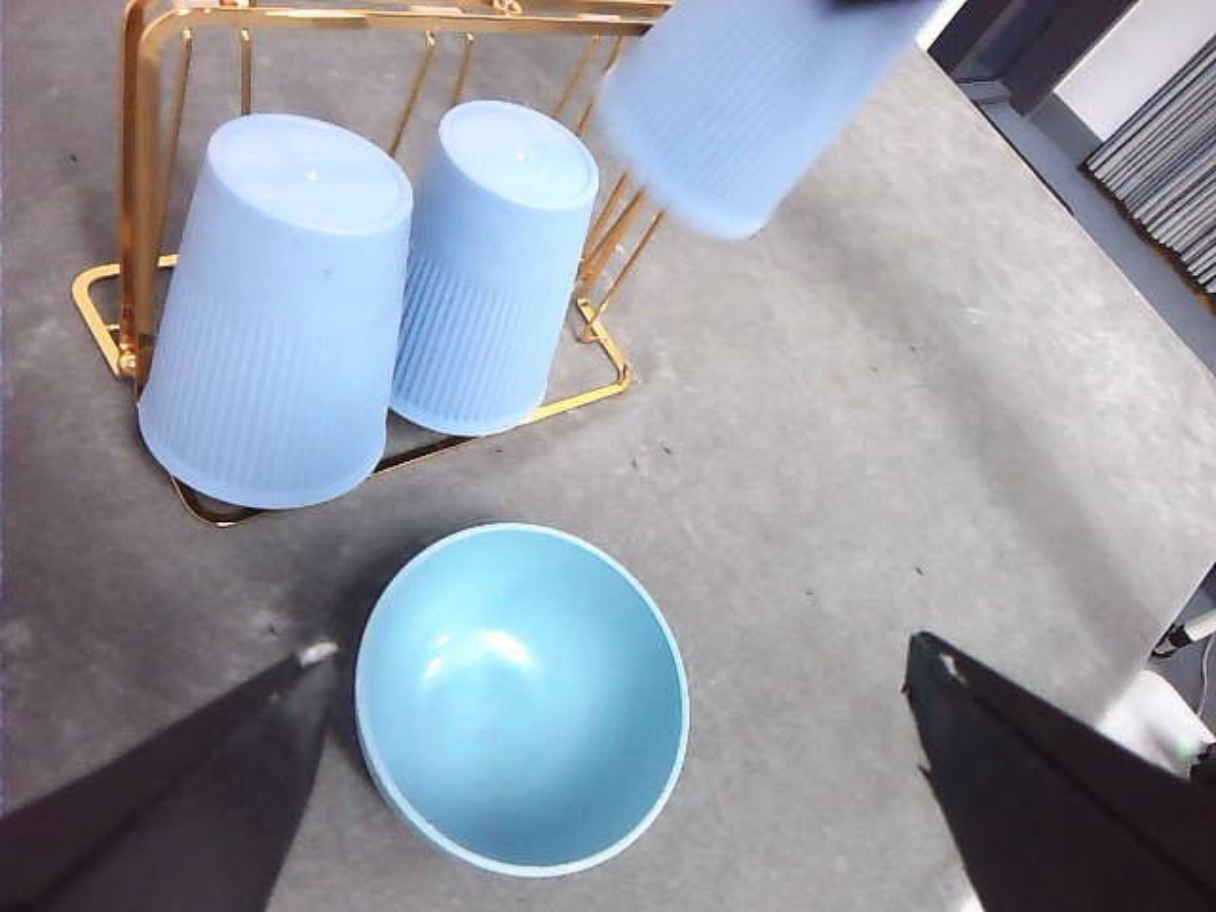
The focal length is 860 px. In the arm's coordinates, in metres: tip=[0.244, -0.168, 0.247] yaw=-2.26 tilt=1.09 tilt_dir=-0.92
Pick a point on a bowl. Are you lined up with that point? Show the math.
Bowl: at (523, 694)
Going straight down, the gripper lands: below the picture
Error right in the picture ≈ 0.043 m
Error up in the picture ≈ 0.087 m
Picture right, in the arm's axes = (cos(yaw), sin(yaw)) = (cos(-2.26), sin(-2.26)) = (-0.636, -0.772)
Picture up, in the arm's axes = (-sin(yaw), cos(yaw)) = (0.772, -0.636)
Move = error right × picture right + error up × picture up = 0.043 × (-0.636, -0.772) + 0.087 × (0.772, -0.636) = (0.040, -0.089) m
Goal = tip + move = (0.244, -0.168) + (0.040, -0.089) = (0.284, -0.257) m
Length of the move = √(0.040² + (-0.089)²) = 0.098 m
Lined up (within 0.02 m)? 0.098 ≥ 0.02, so no
